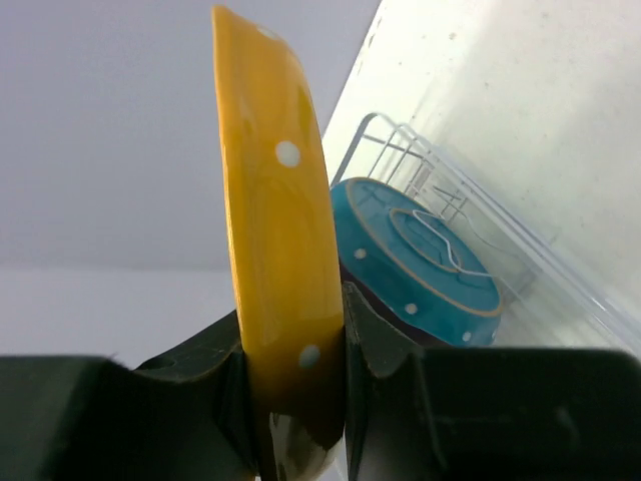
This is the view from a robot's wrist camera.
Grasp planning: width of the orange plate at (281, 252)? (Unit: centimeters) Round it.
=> 2 cm, roughly.
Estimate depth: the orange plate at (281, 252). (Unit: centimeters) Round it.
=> Looks like 8 cm.
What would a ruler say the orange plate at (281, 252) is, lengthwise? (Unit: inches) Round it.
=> 3 in or so.
